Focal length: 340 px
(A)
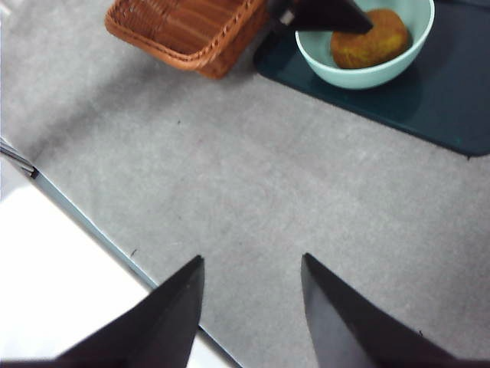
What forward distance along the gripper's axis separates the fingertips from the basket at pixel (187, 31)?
39.3 centimetres
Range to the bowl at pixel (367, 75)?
29.9 centimetres
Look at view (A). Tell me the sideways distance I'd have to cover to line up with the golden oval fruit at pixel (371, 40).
11.0 centimetres to the right
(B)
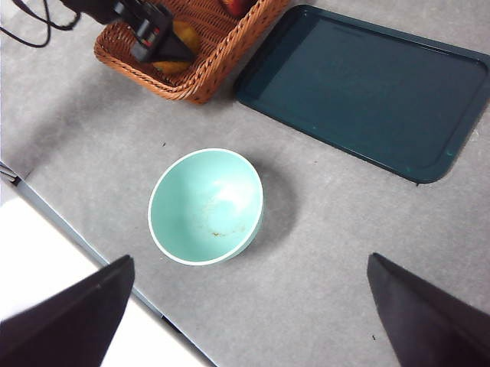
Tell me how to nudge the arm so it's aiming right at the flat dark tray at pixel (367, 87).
13.3 centimetres to the right, then 3.0 centimetres up
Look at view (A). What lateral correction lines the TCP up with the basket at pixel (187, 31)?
8.3 centimetres to the left
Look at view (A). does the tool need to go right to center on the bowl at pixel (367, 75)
yes
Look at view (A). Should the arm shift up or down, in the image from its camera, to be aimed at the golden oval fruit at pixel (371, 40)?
up
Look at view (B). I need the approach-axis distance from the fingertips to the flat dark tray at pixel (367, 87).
30.3 centimetres
